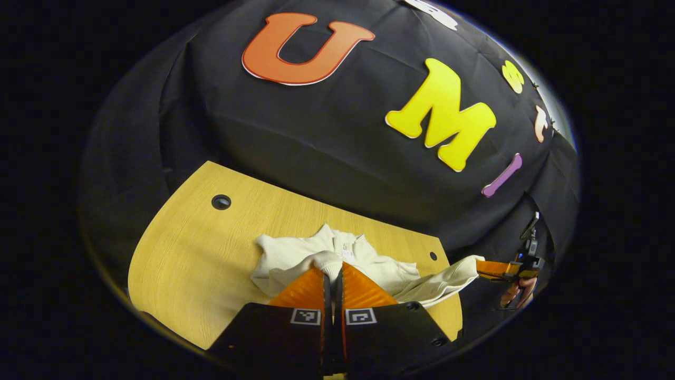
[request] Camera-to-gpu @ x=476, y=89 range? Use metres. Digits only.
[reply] Not in view
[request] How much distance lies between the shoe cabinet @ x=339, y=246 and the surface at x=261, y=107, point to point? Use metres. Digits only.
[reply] No shoe cabinet visible
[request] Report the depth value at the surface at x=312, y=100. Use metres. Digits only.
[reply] 0.344
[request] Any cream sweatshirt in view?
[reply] Yes
